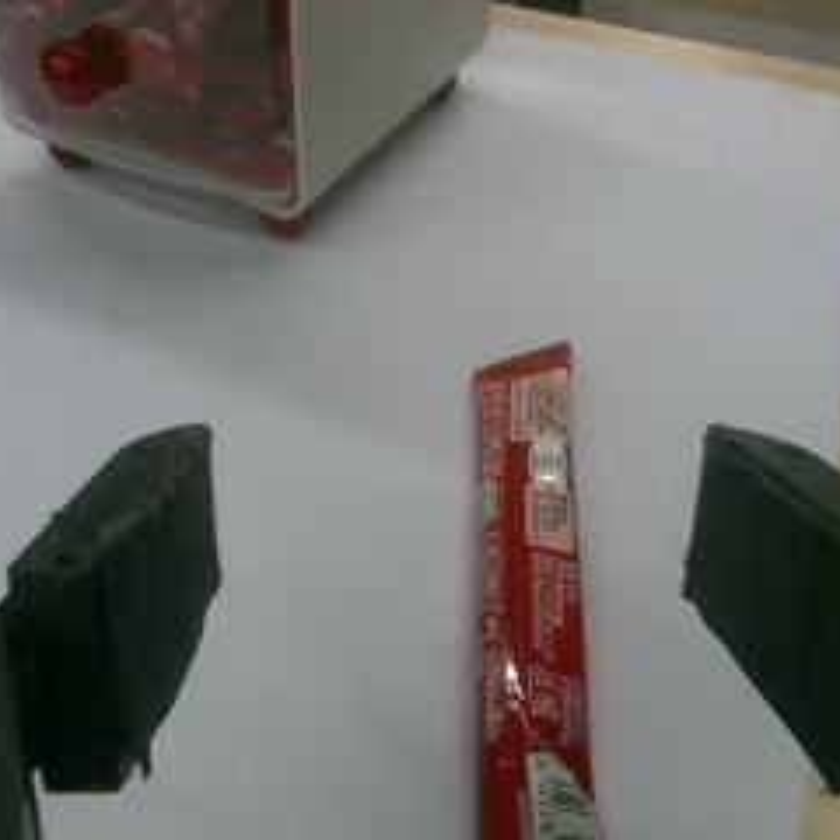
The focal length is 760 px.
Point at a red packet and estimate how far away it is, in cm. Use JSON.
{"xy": [537, 806], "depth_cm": 12.8}
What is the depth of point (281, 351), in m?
0.218
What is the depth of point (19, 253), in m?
0.246
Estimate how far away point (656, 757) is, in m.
0.145
